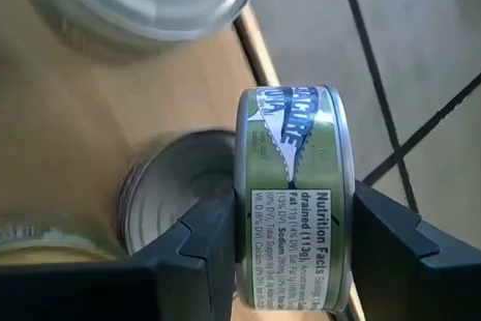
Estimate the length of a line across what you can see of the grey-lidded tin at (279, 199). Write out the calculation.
True span ≈ 2.9 cm
Edges: (240, 199), (351, 199)
Span in pixels = 351 − 240 = 111 px
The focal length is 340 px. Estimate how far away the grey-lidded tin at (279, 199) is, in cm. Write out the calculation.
Distance = focal length × true span ÷ span in pixels = 340 × 2.9 ÷ 111 = 8.9 cm
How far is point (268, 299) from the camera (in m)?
0.093
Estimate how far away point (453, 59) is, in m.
2.284
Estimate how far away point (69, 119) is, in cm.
15.6
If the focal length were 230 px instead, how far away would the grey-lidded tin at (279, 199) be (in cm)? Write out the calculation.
Distance = focal length × true span ÷ span in pixels = 230 × 2.9 ÷ 111 = 6.0 cm
